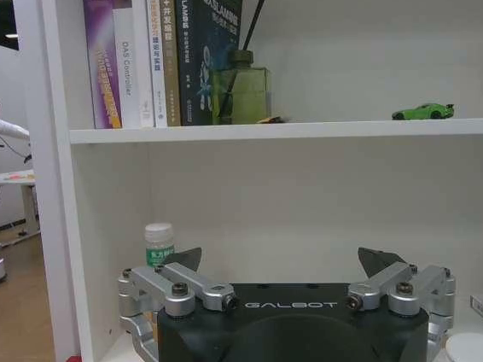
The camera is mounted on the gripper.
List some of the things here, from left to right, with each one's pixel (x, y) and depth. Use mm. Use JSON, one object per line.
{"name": "book", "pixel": [130, 114], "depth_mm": 486}
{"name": "white plastic bottle", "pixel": [159, 236], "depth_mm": 477}
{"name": "green glass bottle", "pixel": [241, 93], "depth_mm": 522}
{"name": "green toy car", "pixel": [427, 111], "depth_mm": 464}

